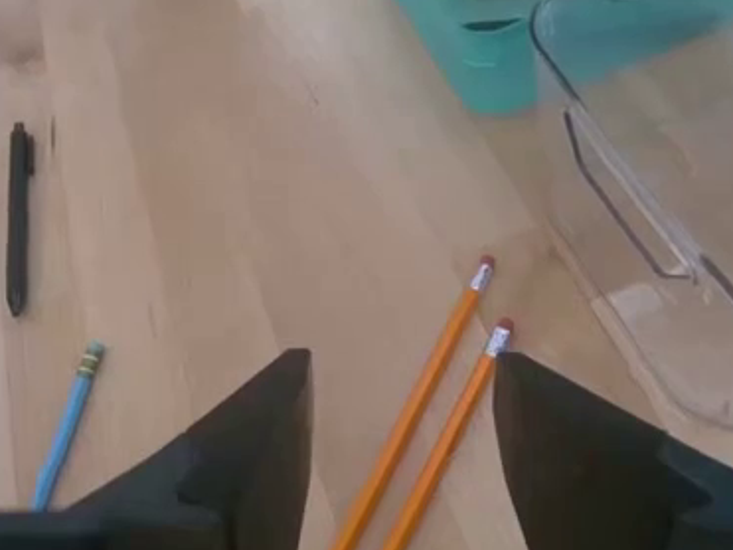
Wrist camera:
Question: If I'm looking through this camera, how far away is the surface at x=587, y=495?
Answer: 0.07 meters

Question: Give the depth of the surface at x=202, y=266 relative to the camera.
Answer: 0.34 meters

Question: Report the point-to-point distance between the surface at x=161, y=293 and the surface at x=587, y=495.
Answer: 0.29 meters

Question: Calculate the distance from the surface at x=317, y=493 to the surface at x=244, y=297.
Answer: 0.11 meters

